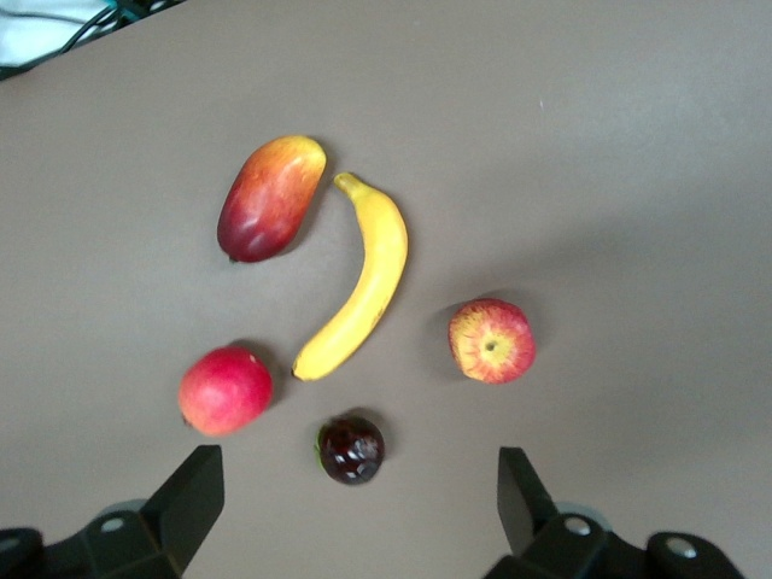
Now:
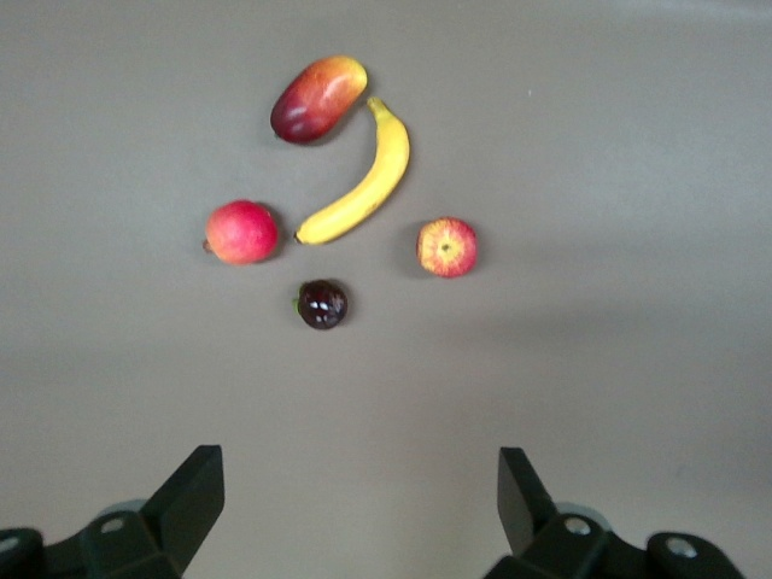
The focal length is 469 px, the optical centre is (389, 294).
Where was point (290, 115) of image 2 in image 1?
[240, 231]
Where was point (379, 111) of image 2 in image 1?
[352, 188]
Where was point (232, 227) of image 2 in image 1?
[211, 395]
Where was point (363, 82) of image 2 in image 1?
[321, 160]
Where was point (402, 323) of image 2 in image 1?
[458, 440]
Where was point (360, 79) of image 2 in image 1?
[315, 158]
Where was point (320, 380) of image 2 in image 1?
[375, 533]
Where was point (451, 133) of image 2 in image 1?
[453, 186]
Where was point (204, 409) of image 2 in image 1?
out of view
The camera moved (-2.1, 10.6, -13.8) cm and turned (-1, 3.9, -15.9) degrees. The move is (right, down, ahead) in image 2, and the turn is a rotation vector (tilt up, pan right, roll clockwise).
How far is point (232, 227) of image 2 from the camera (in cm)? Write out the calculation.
Same point in image 1: (211, 395)
Lens distortion: small
Without the rotation = (211, 395) rotated by (1, -3.9, 15.9) degrees = (154, 331)
Disparity in y = 331 - 227 = 104 px
Pixels from centre = 331 - 294 = 37 px
Depth = (focal length × move down - pixels from centre × move ahead) / disparity = (469 × 10.6 - 37 × (-13.8)) / 104 = (4971.4 - (-510.6)) / 104 = 5482 / 104 = 52.7 cm
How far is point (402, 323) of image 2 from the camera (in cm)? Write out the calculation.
Same point in image 1: (458, 440)
Lens distortion: small
Without the rotation = (458, 440) rotated by (1, -3.9, 15.9) degrees = (385, 439)
Disparity in y = 439 - 323 = 116 px
Pixels from centre = 439 - 294 = 145 px
Depth = (focal length × move down - pixels from centre × move ahead) / disparity = (469 × 10.6 - 145 × (-13.8)) / 116 = (4971.4 - (-2001)) / 116 = 6972.4 / 116 = 60.1 cm
